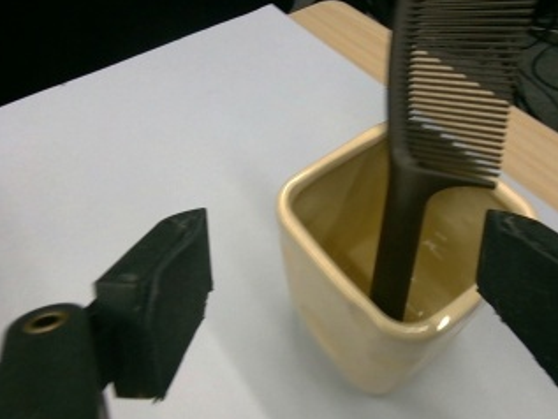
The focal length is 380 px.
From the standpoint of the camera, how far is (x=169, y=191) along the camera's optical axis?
0.996 feet

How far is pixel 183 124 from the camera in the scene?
347 millimetres

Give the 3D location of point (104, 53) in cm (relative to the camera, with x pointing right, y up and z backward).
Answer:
(-28.7, 25.9, -65.9)

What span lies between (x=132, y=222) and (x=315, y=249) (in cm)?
19.5

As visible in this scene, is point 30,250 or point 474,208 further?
point 30,250

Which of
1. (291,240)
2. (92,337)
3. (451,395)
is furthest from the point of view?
(451,395)

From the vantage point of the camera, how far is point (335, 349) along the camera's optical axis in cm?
18.5

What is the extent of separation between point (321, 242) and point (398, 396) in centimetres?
9.4

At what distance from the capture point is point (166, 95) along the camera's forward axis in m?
0.371

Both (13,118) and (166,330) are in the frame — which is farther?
(13,118)

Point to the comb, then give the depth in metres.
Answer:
[453, 95], 0.143 metres

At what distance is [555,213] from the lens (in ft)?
0.838

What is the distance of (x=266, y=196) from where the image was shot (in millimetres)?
291

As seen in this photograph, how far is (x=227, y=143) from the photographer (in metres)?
0.327

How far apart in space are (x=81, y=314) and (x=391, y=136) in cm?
13.0

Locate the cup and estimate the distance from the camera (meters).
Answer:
(305, 199), 0.165 meters

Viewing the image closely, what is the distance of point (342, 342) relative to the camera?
161mm

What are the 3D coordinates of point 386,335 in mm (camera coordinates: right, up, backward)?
(34, -40, -118)

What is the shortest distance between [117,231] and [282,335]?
0.474 ft
